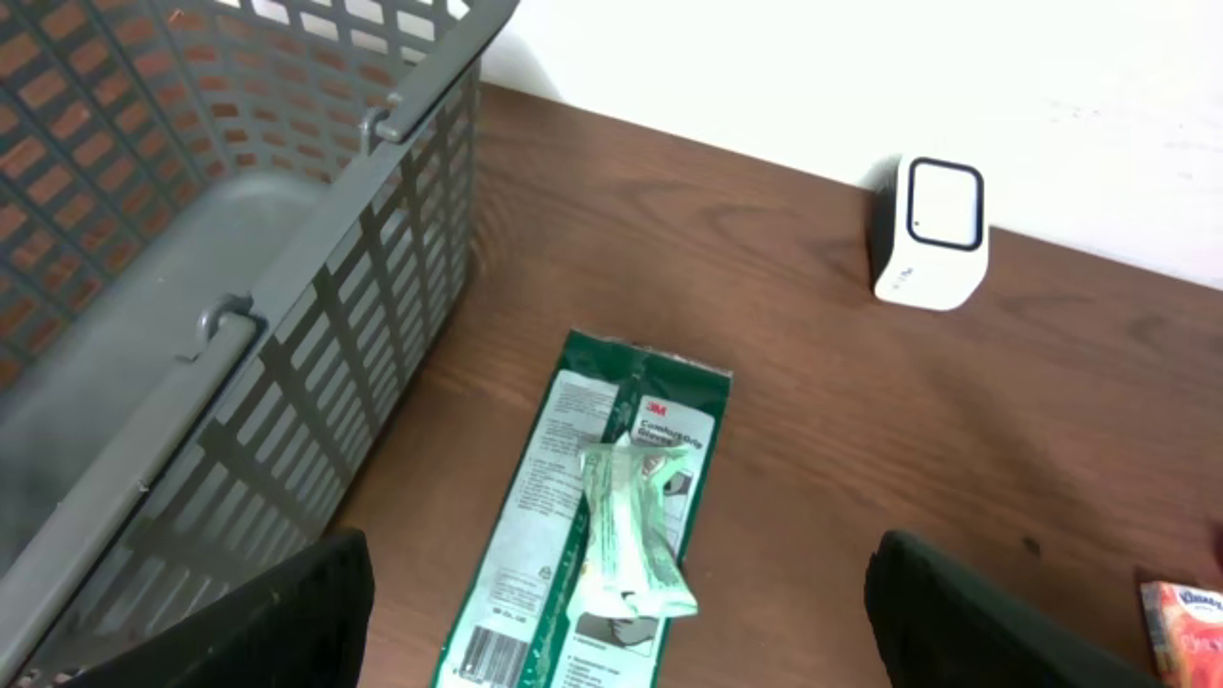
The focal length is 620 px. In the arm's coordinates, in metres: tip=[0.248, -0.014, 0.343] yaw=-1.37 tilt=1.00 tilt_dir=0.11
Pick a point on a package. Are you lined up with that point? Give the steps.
Package: pixel (625, 388)
Going straight down, the gripper lands at: (528, 677)
Error right in the picture ≈ 0.059 m
Error up in the picture ≈ 0.206 m
Picture right, in the arm's axes = (cos(yaw), sin(yaw)) = (cos(-1.37), sin(-1.37)) = (0.199, -0.980)
Picture up, in the arm's axes = (-sin(yaw), cos(yaw)) = (0.980, 0.199)
Move = error right × picture right + error up × picture up = 0.059 × (0.199, -0.980) + 0.206 × (0.980, 0.199) = (0.214, -0.017) m
New position = tip + move = (0.248, -0.014) + (0.214, -0.017) = (0.462, -0.031) m
Length of the move = √(0.214² + (-0.017)²) = 0.215 m
Lined up (within 0.02 m)? 0.215 ≥ 0.02, so no
